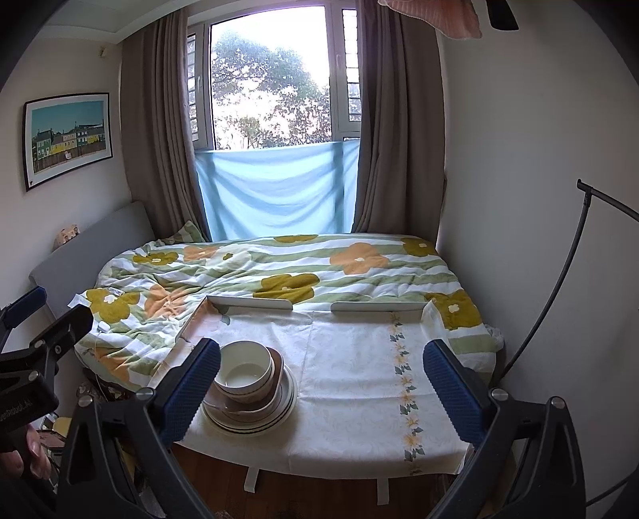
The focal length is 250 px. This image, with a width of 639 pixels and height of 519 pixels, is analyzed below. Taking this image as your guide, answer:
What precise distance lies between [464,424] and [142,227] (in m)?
1.954

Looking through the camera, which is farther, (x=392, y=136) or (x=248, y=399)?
(x=392, y=136)

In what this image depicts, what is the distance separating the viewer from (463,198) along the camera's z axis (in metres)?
1.135

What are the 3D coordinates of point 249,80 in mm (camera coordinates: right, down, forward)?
(-502, -1363, 1285)

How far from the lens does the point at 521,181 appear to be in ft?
2.094

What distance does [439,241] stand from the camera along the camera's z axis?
1.521 meters

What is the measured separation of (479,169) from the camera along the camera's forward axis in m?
0.932

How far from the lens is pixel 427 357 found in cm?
11.6

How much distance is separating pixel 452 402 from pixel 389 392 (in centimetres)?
40.2

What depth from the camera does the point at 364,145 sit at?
1336 mm

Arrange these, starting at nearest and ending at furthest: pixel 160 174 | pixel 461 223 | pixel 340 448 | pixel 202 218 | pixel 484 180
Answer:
pixel 340 448, pixel 484 180, pixel 461 223, pixel 160 174, pixel 202 218

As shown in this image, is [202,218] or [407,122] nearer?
[407,122]

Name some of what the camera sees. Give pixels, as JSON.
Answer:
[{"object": "black curved stand", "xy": [559, 287]}]

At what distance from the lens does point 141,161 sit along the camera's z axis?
130.3cm

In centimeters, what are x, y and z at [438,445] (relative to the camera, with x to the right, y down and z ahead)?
(20.8, 30.4, 31.2)

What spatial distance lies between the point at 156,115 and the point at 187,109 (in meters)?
0.232

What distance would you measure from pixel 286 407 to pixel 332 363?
0.528 ft

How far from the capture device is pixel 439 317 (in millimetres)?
524
